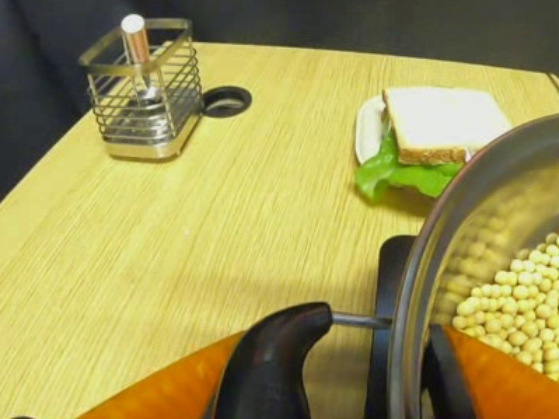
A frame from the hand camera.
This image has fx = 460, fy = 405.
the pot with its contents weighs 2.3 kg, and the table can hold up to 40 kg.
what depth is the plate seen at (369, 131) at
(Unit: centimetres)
about 40.0 cm

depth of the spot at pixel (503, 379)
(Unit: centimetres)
about 10.0 cm

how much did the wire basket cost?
i can't tell its price from a photo.

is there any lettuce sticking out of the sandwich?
yes, some green lettuce is poking out from under the bread.

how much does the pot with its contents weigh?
2.3 kg

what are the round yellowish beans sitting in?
they're inside the metal pot on the right.

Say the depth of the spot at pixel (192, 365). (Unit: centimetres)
about 12.2 cm

